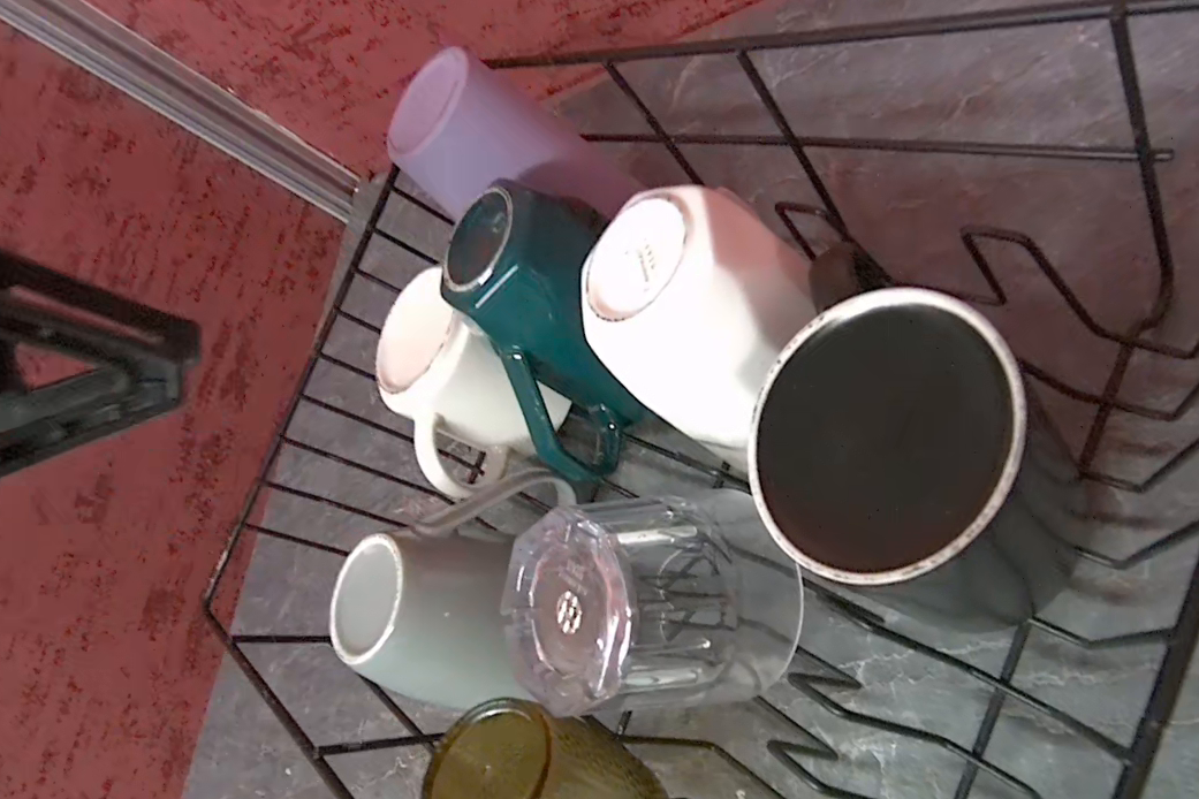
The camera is 31.2 cm above the countertop.
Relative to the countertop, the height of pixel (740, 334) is 11.8 cm.
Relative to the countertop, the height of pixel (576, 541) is 12.7 cm.
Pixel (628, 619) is 12.1 cm above the countertop.
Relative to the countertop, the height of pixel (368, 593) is 12.7 cm.
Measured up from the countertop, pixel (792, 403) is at 12.5 cm.
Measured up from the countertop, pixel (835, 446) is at 12.2 cm.
